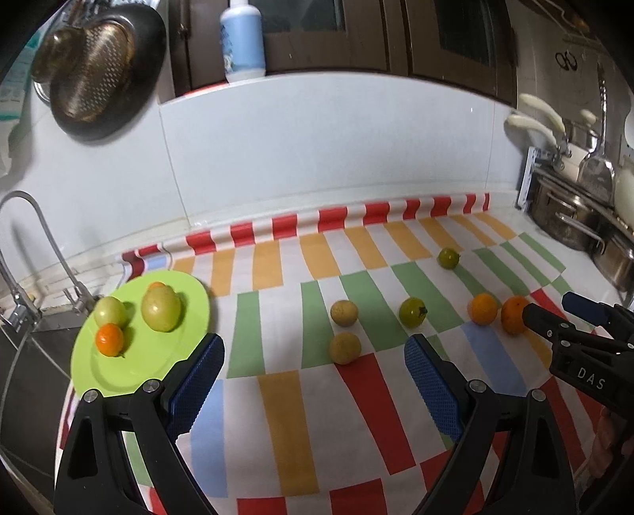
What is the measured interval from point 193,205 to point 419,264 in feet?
1.131

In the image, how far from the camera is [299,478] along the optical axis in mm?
127

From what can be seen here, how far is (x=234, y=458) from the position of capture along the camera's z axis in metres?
0.138

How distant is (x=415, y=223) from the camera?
0.391m

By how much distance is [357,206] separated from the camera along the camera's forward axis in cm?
36.8

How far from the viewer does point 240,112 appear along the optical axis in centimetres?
27.3

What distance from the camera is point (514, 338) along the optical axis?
0.192 meters

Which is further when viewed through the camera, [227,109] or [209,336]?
[227,109]

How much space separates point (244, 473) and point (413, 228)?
39.6 cm

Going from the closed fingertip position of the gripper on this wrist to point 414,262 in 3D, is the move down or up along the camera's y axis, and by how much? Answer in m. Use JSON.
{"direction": "up", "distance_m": 0.044}

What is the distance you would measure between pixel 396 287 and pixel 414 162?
9.27 inches

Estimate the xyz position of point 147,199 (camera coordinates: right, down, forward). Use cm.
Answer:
(-26.6, -11.2, 31.0)

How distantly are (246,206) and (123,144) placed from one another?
0.233 meters

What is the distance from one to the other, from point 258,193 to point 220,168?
7.1 centimetres

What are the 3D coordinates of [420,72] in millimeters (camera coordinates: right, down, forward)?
(200, -371, 314)

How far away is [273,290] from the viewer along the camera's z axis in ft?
0.948

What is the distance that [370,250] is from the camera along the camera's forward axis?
338 millimetres

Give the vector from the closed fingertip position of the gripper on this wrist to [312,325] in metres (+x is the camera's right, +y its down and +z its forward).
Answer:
(-0.002, 0.023, 0.112)

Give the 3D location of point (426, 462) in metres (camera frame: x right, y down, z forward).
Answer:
(0.084, 0.143, 0.123)

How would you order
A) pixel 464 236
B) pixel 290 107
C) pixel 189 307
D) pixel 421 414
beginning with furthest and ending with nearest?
pixel 464 236 > pixel 290 107 > pixel 189 307 > pixel 421 414

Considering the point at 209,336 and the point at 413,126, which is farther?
the point at 413,126

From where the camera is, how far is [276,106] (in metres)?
0.278

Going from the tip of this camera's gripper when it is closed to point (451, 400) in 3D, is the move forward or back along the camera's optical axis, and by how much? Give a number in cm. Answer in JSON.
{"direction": "back", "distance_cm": 6.8}

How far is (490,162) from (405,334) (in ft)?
1.442

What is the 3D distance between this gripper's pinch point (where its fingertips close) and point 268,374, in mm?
101

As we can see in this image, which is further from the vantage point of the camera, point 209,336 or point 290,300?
point 290,300

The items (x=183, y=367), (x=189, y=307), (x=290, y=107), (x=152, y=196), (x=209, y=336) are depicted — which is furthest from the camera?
(x=152, y=196)
